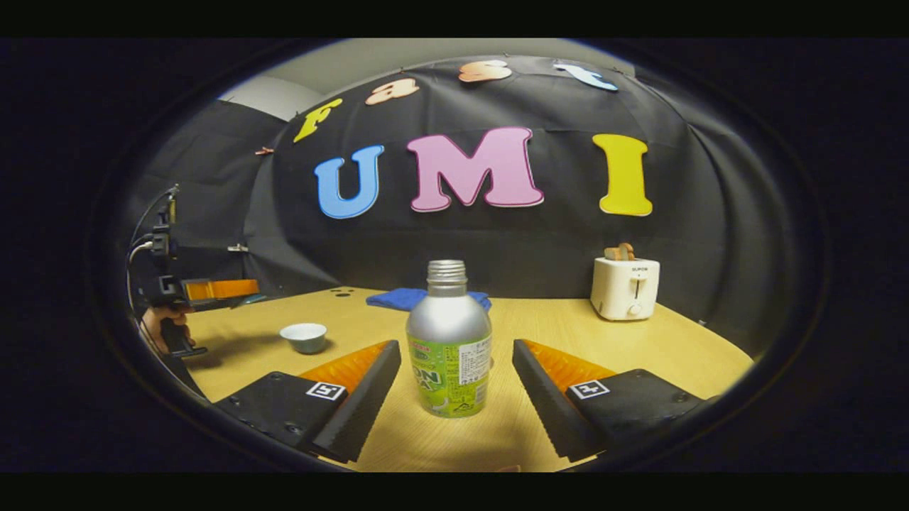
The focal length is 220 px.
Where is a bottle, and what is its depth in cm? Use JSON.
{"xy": [449, 327], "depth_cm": 15.6}
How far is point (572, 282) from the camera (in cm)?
54.9
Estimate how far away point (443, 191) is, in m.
0.569
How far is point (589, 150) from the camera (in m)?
0.395
